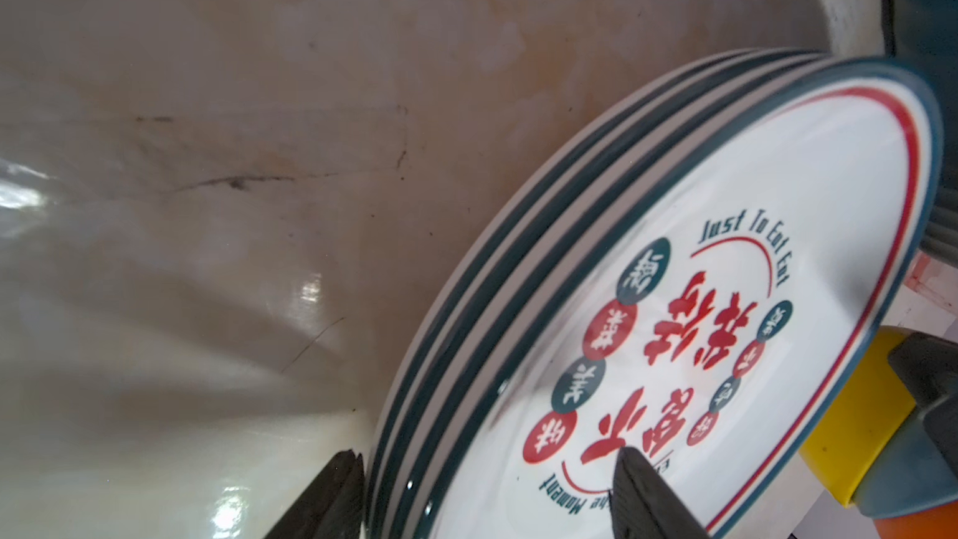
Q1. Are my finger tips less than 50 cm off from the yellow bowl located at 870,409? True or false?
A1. True.

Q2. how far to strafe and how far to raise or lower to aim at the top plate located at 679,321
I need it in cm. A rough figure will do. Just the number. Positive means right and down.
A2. [6, -1]

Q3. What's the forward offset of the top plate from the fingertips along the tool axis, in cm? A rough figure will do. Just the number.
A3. 4

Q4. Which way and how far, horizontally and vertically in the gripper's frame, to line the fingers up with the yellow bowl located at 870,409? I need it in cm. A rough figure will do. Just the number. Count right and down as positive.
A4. [21, 9]

